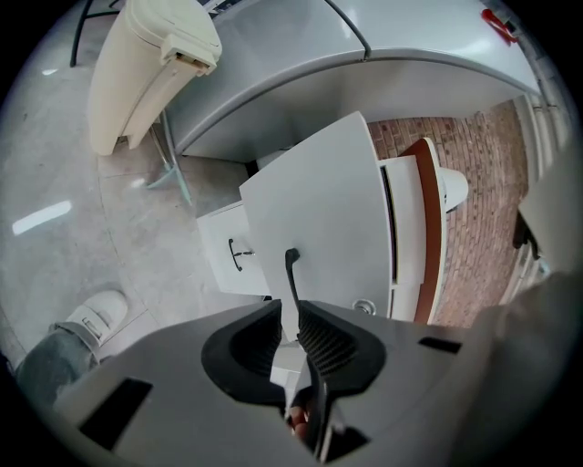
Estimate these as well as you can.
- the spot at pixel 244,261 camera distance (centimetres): 44
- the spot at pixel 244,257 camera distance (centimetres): 43
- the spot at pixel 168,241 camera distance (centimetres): 37
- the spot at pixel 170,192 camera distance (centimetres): 39
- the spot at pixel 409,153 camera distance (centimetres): 25
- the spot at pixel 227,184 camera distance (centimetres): 68
